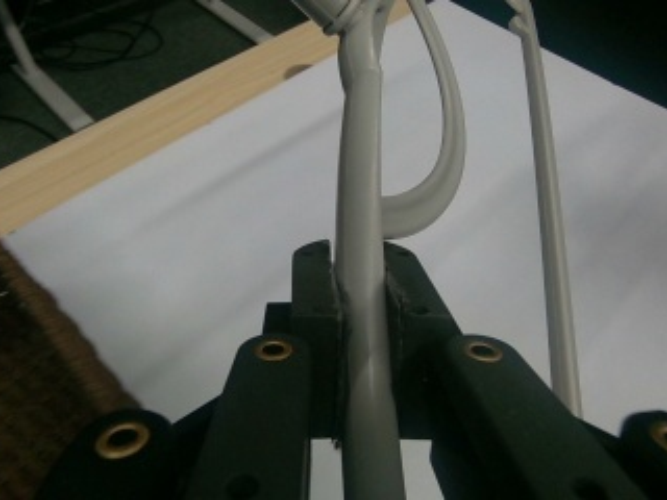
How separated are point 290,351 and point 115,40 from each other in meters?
1.94

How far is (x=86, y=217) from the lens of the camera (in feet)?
1.18

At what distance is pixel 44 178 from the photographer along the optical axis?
0.40 meters

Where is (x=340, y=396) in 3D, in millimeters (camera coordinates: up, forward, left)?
(-26, 80, -1)

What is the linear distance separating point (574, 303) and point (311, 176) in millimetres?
241

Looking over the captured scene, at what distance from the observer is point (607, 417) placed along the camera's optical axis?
0.32 metres

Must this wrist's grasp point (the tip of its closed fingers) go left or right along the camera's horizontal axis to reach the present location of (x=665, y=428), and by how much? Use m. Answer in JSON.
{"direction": "right", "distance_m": 0.038}

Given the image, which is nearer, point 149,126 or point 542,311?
point 542,311

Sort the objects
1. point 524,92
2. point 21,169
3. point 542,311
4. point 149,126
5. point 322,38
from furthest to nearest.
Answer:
point 322,38
point 524,92
point 149,126
point 21,169
point 542,311

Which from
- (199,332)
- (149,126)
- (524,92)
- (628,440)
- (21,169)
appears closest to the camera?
(628,440)

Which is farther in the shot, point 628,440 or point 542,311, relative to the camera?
point 542,311

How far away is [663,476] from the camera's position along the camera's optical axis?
5.4 cm

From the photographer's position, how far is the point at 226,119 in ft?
1.46

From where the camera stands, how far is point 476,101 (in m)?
0.50

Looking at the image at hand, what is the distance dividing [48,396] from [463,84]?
0.49 m

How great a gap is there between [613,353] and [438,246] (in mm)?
149

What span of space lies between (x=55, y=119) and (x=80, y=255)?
133.4 cm

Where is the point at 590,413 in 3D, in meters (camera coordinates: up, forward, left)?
(-0.112, 0.317, -0.175)

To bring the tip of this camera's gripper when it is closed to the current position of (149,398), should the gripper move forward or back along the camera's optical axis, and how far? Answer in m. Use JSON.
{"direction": "forward", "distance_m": 0.174}

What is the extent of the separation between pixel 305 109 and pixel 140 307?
0.26 metres

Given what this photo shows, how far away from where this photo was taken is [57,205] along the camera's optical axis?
0.39 m

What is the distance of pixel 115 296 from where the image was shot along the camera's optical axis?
0.32 metres

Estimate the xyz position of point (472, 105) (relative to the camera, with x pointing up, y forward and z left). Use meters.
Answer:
(0.156, 0.493, -0.148)

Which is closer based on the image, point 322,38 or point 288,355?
point 288,355

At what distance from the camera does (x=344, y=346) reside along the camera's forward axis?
0.08 m

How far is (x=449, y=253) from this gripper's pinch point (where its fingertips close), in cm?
28.2

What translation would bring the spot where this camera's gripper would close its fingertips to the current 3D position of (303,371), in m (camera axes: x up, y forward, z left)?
(-0.012, -0.046, 0.009)
